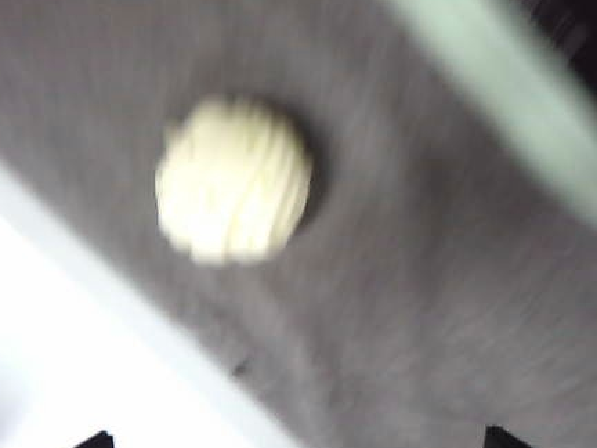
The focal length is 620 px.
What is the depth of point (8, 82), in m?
0.228
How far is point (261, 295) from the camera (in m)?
0.252
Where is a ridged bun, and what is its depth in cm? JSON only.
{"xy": [232, 179], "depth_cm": 20.9}
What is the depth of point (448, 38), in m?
0.172
